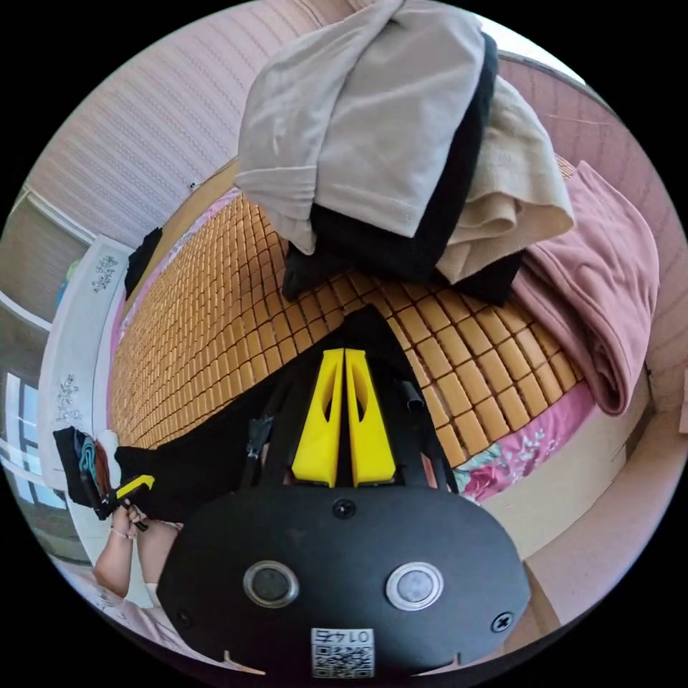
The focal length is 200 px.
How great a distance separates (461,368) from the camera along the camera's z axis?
21.3cm

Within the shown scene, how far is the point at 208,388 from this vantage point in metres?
0.35

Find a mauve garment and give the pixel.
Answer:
(603, 302)

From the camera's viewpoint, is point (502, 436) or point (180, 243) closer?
point (502, 436)

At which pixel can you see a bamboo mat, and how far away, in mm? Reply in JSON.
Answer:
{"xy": [216, 337], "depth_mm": 382}

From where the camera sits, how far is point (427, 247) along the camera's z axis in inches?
6.17

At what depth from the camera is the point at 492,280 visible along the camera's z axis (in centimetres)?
18.8

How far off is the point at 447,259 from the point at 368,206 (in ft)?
0.33

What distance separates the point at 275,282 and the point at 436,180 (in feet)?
1.02

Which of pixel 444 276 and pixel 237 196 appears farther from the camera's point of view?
pixel 237 196

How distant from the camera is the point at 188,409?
362mm

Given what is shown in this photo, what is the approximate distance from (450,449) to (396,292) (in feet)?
0.68

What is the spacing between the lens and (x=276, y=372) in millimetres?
288

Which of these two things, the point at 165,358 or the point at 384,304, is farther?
the point at 165,358

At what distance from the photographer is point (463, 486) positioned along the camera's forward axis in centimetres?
18.2

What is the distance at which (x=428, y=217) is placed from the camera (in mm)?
142

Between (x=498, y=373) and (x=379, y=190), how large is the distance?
0.735ft

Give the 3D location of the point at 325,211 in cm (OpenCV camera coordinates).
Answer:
(-2.1, -13.4, 16.9)

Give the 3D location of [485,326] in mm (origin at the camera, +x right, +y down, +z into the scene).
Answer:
(170, -30, 213)

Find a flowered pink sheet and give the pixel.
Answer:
(517, 458)
